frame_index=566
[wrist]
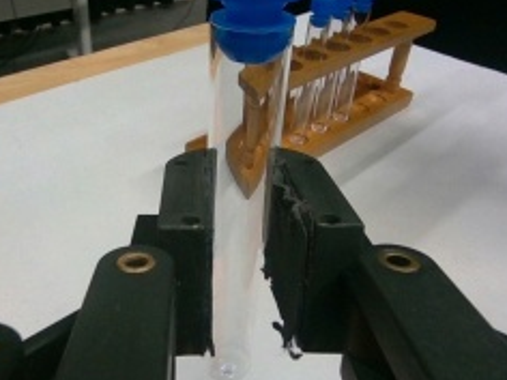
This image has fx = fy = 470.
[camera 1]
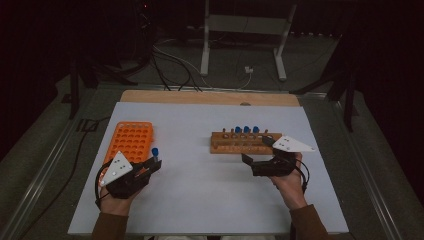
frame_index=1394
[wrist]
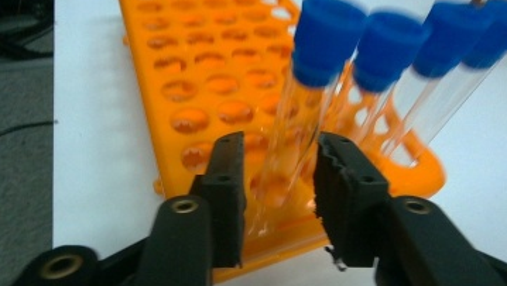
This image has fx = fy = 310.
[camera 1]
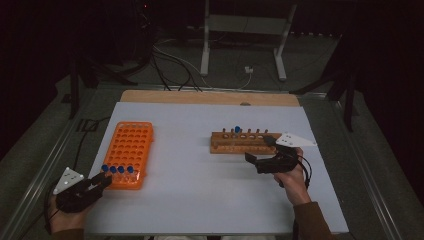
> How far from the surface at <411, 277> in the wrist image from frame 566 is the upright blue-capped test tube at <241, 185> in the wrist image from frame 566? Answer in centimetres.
It comes to 3.0 cm.
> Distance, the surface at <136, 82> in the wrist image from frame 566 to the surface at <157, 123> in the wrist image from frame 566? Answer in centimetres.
Estimated: 8.6 cm.
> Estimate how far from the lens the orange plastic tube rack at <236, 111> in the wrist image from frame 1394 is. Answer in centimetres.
Close to 15.3 cm.
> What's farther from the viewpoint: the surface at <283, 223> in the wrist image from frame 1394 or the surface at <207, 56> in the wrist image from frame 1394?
The surface at <207, 56> in the wrist image from frame 1394 is further away.
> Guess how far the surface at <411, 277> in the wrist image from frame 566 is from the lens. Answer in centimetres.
I'd say 7.2 cm.
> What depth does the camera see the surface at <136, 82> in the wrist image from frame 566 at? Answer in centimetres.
The camera is 46.9 cm from the surface at <136, 82> in the wrist image from frame 566.
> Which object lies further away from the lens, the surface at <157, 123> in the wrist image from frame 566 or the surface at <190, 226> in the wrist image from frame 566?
It's the surface at <157, 123> in the wrist image from frame 566.
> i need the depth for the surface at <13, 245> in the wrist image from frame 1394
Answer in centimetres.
It's 73.5 cm away.
